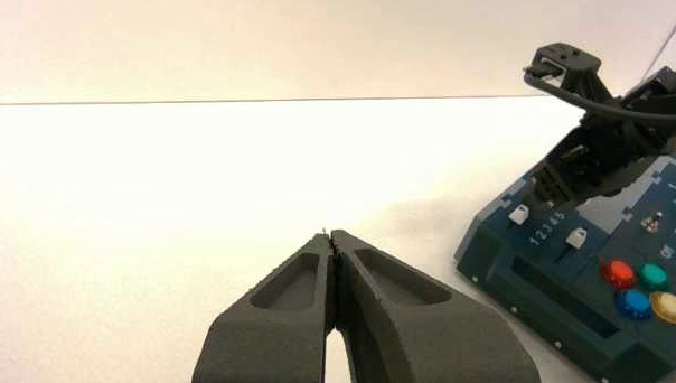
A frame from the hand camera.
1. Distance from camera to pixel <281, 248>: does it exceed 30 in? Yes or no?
no
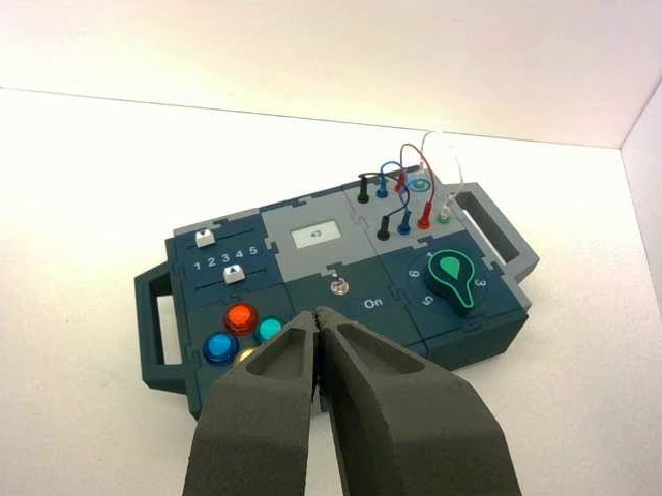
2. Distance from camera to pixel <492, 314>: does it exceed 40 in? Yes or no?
no
